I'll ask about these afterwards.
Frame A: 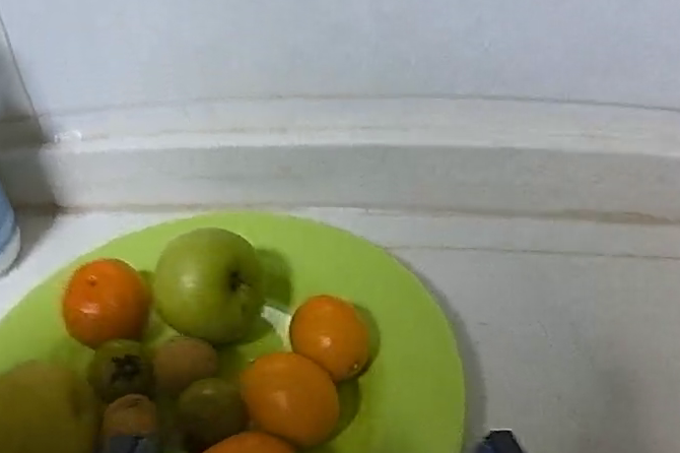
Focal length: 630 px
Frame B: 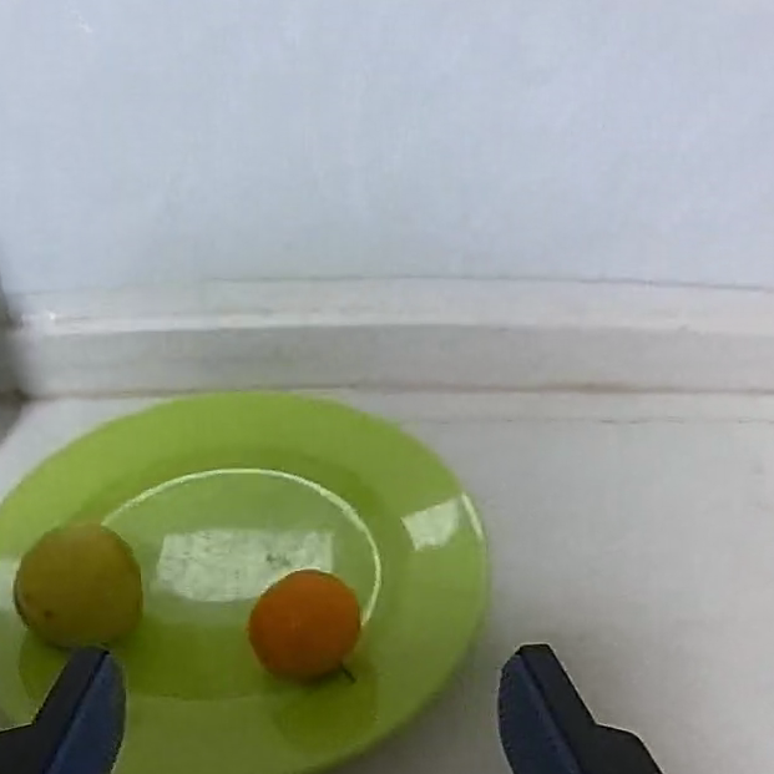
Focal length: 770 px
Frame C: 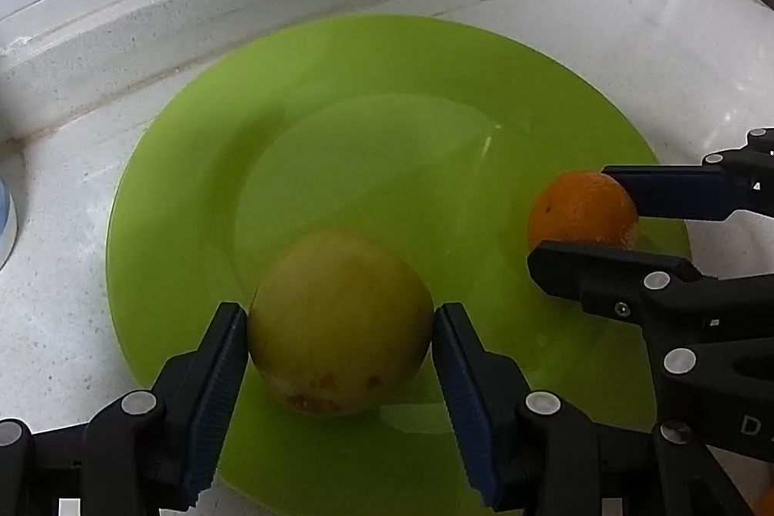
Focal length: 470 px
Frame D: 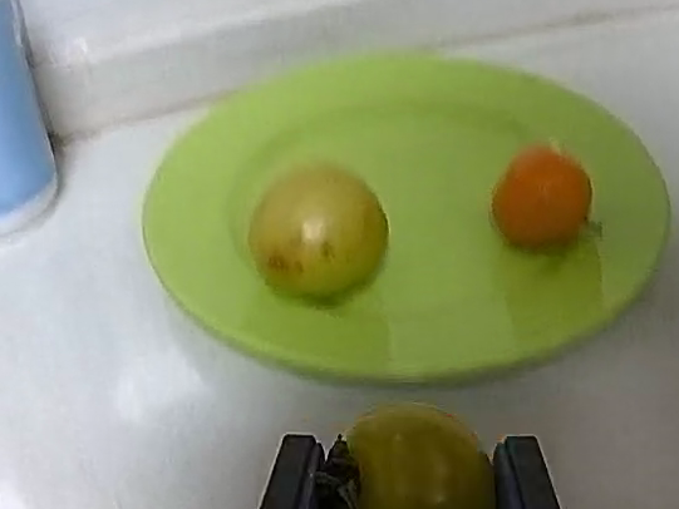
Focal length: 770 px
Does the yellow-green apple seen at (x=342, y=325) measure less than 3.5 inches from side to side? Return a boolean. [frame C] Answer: True
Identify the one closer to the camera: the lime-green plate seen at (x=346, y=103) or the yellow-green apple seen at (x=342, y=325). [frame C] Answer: That's the yellow-green apple.
